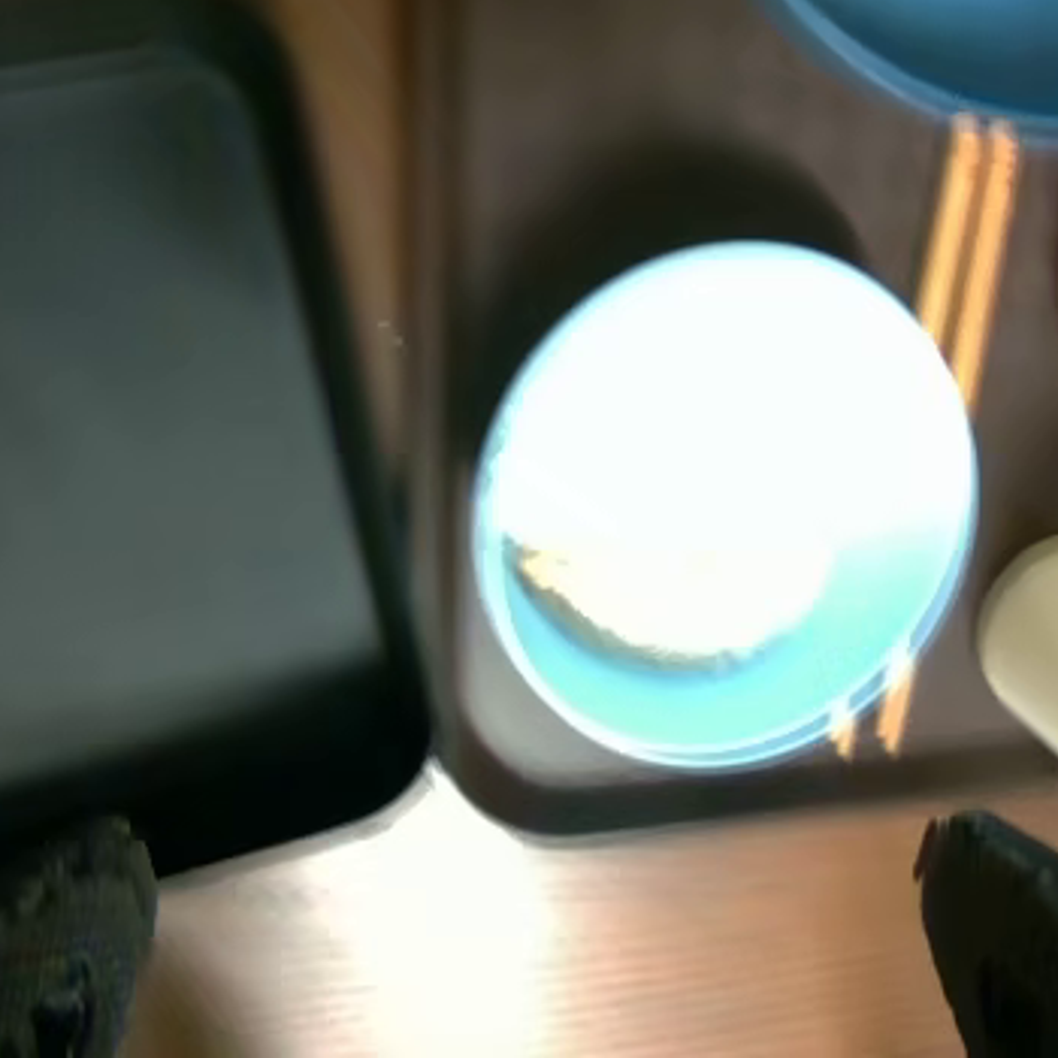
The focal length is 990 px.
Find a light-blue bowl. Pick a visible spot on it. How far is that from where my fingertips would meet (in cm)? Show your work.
Where the fingertips would meet: pixel (520, 864), depth ≈ 9.5 cm
Light-blue bowl: pixel (748, 331), depth ≈ 23.4 cm
Forward = object depth − fingertip depth = 23.4 − 9.5 = 13.9 cm
Right of the fingertips ≈ 5.3 cm
Down from the fingertips ≈ -7.8 cm
Distance = √(forward² + right² + down²) = √(13.9² + 5.3² + (-7.8)²) = 16.8 cm
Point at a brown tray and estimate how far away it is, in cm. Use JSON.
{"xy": [633, 131], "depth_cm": 24.5}
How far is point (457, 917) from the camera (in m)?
0.296
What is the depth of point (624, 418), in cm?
24.8
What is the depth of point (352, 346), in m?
0.237
